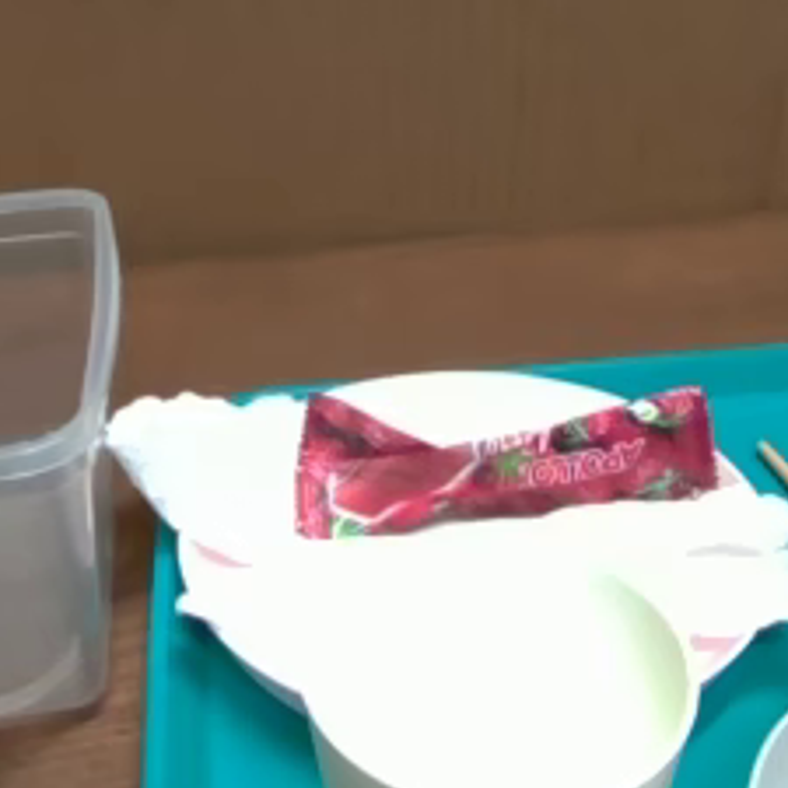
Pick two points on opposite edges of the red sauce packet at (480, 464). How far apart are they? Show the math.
Real size ≈ 13.3 cm
Edge pixels: (298, 468), (715, 459)
Apparent size = √((715 - 298)² + (468 - 459)²) = 417 px
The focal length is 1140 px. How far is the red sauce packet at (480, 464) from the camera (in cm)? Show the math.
Depth = focal length · real size / apparent size = 1140 · 13.3 / 417 = 36.4 cm
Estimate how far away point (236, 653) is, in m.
0.32
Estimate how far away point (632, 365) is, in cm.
46.2
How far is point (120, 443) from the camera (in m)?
0.37
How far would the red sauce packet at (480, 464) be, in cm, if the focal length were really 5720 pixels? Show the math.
Depth = focal length · real size / apparent size = 5720 · 13.3 / 417 = 182.4 cm
